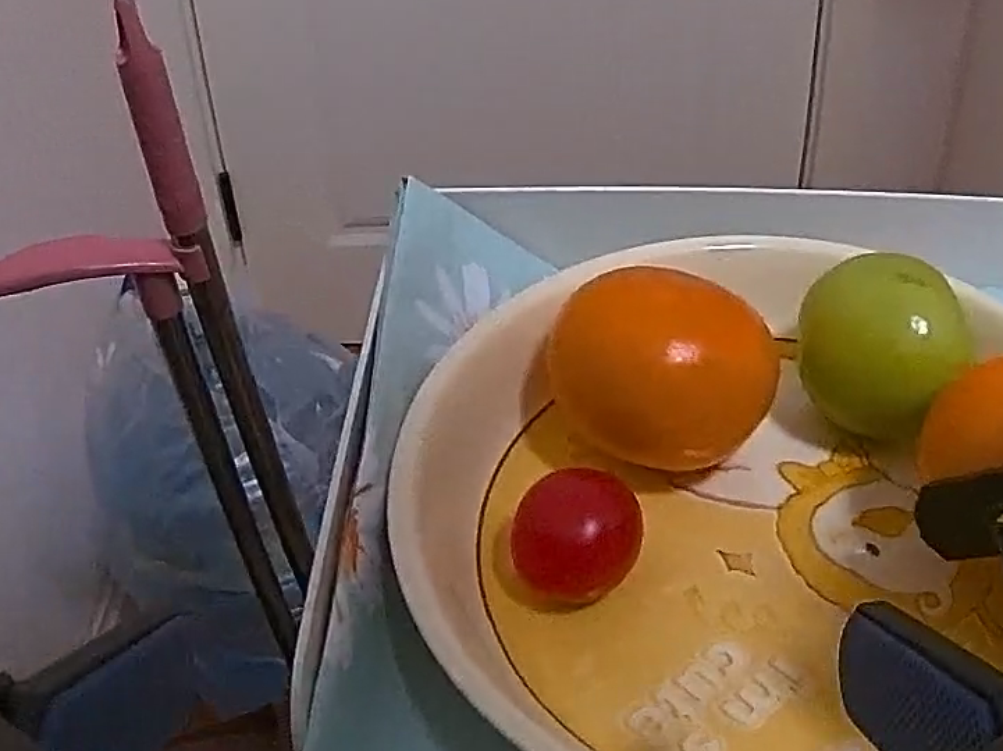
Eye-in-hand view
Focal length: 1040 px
Q1. If someone behind the camera can't find the green apple, should I say check to the left or right of the red tomato at (579,526)?
A1. right

Q2. After turning this image 90 degrees to the left, is the green apple in the top or bottom half?
A2. top

